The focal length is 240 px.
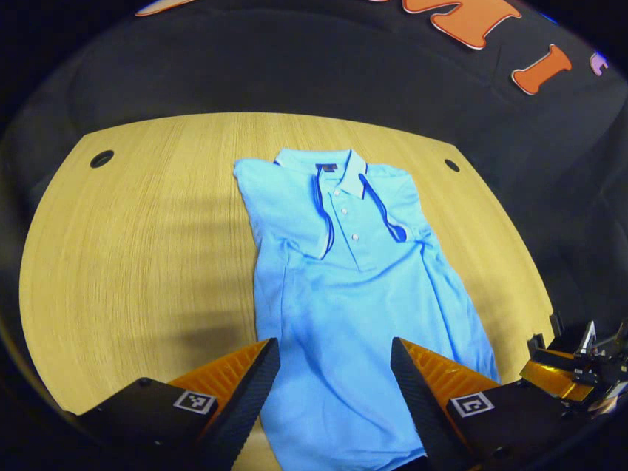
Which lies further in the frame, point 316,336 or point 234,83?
point 234,83

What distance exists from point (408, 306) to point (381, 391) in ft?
0.45

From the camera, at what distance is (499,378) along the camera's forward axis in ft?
0.77

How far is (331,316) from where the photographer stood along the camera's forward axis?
0.841ft

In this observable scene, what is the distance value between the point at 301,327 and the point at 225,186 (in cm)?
25.5

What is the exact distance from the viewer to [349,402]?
0.644ft

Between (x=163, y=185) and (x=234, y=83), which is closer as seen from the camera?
(x=163, y=185)

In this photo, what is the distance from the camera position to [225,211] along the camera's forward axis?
316 millimetres

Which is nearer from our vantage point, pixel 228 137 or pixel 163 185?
pixel 163 185

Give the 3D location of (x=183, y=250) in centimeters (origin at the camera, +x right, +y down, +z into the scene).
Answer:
(-16.6, 1.9, 26.8)

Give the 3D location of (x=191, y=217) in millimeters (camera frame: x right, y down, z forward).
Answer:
(-171, -29, 297)

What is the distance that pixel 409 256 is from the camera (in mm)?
342

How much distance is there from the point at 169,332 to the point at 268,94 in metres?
0.51

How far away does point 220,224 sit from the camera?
0.990 feet

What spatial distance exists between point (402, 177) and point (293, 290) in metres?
0.34

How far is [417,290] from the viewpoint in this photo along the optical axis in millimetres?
308

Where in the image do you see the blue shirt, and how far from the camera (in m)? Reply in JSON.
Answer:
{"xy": [345, 299], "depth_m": 0.273}

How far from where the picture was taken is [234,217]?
31.3 cm
